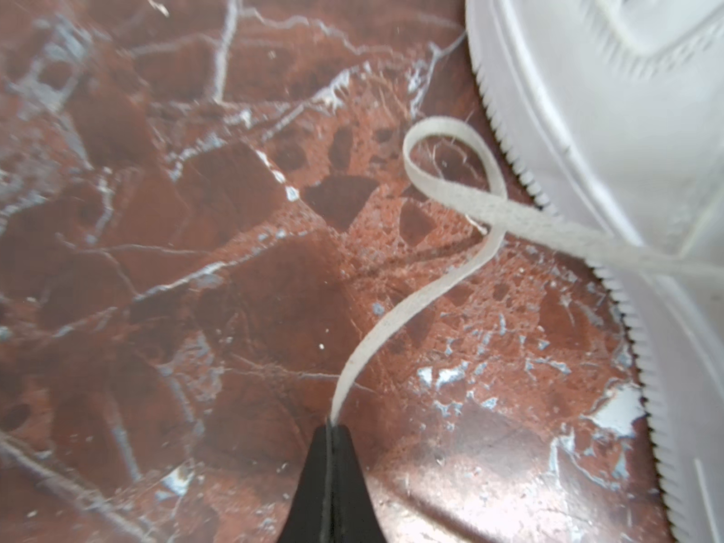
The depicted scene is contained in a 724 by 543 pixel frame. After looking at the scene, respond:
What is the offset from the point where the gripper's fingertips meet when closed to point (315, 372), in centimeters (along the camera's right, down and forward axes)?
(-0.9, -1.2, 2.9)

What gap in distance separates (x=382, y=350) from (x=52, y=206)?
0.535 ft

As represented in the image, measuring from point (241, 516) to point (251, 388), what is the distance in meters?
0.05

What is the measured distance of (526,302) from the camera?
0.417 ft

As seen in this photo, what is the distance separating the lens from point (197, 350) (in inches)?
4.86

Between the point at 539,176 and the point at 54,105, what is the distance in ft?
0.72

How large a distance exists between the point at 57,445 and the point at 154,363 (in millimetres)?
54

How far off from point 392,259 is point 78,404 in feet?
0.48

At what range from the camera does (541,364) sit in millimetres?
125

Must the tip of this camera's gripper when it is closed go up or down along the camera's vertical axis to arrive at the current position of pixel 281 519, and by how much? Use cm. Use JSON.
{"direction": "down", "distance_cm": 4.1}

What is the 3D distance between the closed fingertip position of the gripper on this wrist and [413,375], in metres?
0.04

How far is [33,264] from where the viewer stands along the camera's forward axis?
12.6 cm

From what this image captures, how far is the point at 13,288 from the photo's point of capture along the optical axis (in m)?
0.12

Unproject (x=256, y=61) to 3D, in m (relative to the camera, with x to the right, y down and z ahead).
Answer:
(-0.049, -0.091, 0.136)

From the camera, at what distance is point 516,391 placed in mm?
124

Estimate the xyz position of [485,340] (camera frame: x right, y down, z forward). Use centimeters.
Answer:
(4.8, 2.5, 12.5)

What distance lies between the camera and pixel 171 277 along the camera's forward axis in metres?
0.13

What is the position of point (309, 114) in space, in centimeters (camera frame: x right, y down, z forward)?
(-2.4, -6.5, 13.4)

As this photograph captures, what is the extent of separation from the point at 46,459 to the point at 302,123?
175 millimetres

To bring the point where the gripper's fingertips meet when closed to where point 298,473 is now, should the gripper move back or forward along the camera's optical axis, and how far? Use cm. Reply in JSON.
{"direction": "forward", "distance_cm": 2.6}

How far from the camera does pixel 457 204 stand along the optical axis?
0.428ft

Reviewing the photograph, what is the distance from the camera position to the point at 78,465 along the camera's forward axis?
0.387ft
